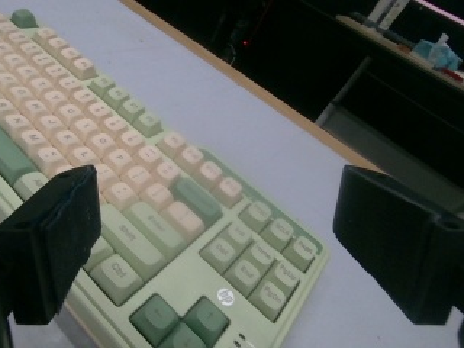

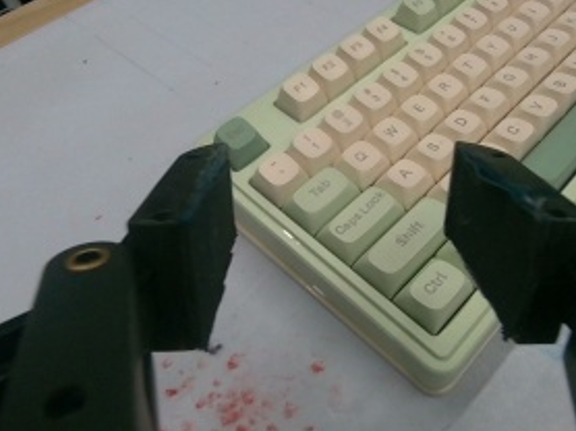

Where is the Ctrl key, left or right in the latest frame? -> Right
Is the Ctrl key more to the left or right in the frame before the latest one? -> Left
